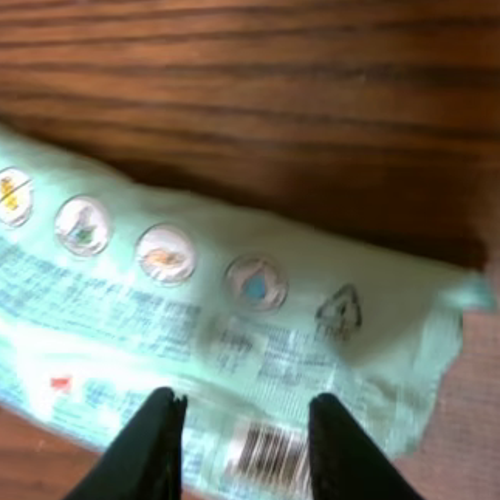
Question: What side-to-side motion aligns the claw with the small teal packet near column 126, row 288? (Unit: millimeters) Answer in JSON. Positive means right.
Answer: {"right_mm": -30}

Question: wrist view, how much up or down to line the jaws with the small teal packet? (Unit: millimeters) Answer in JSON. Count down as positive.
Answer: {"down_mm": -14}

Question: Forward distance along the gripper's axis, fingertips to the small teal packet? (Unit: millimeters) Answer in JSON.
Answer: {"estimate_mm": 24}

